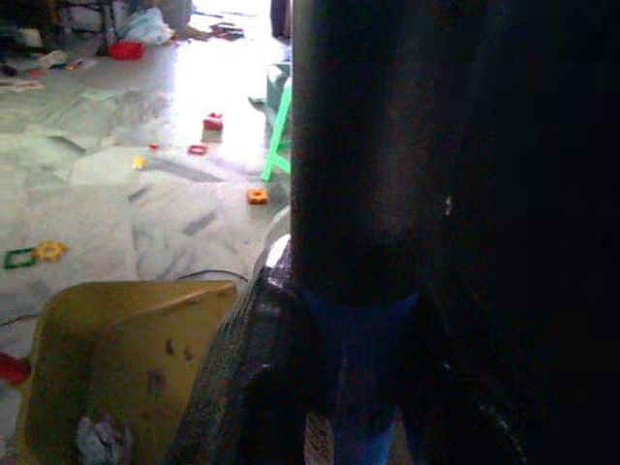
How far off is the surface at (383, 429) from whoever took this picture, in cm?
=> 8.1 centimeters
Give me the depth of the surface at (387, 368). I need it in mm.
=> 71 millimeters
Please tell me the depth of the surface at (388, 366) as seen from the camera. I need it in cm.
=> 7.1 centimeters
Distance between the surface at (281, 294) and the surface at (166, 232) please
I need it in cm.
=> 126.9 centimeters
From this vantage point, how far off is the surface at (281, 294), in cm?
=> 6.7 centimeters
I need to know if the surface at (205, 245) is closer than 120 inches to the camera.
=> yes
